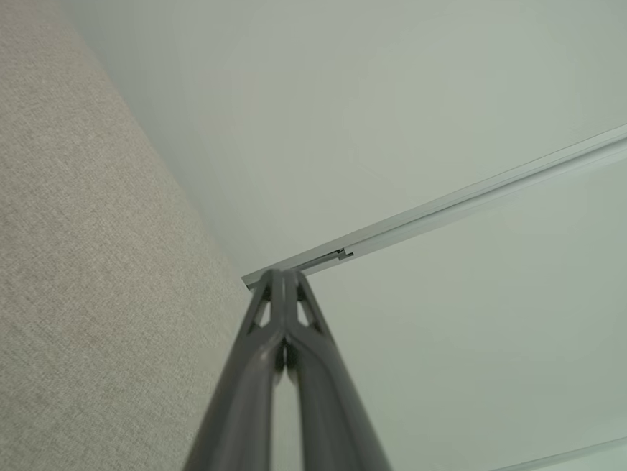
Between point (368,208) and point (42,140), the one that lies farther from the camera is point (368,208).
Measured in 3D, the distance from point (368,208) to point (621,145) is 0.459 m.
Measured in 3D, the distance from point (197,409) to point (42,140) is 0.219 m.
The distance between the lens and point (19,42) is 0.235 m.
